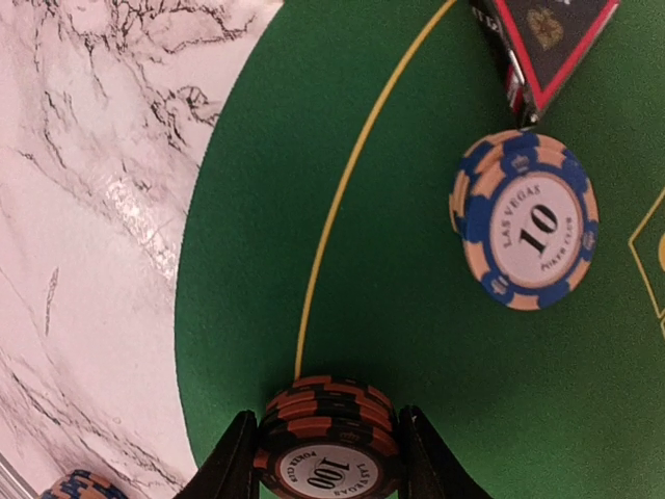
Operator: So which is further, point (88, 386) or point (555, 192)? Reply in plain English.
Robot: Probably point (88, 386).
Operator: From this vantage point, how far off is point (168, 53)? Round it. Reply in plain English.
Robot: About 9 centimeters.
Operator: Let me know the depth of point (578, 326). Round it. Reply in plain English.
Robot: Depth: 10 centimeters.
